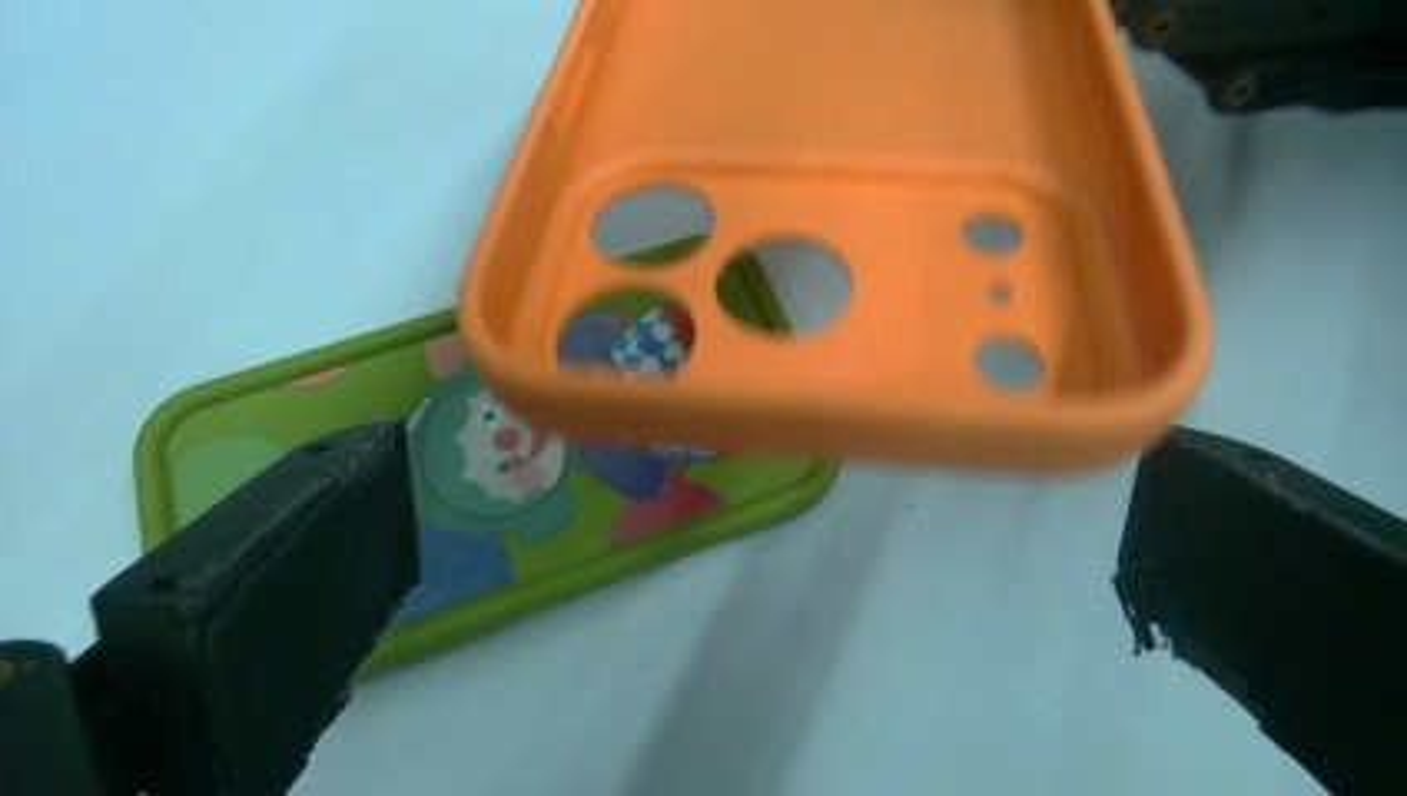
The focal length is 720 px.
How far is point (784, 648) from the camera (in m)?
0.162
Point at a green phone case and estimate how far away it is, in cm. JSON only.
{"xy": [555, 515], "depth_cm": 15.9}
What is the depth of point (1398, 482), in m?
0.188
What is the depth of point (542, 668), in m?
0.158
